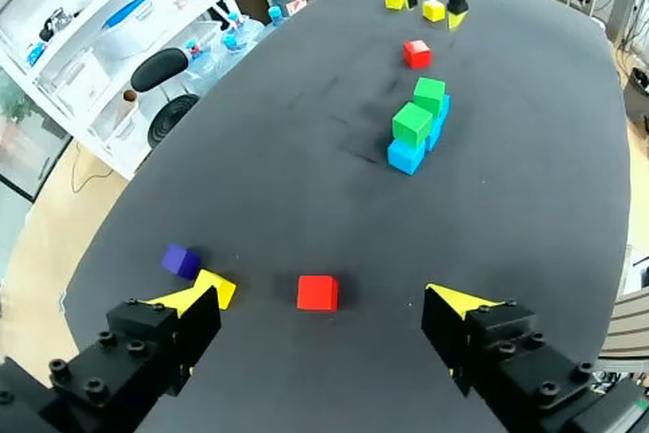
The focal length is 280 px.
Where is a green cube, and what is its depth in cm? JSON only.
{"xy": [411, 121], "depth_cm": 25.8}
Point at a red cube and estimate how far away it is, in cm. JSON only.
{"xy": [316, 289], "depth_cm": 23.2}
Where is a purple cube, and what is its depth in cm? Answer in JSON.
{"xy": [179, 260], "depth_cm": 27.8}
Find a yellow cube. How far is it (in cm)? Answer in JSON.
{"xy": [433, 10], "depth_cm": 40.7}
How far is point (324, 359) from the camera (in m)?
0.226
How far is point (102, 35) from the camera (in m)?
0.992
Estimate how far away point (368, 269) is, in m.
0.260
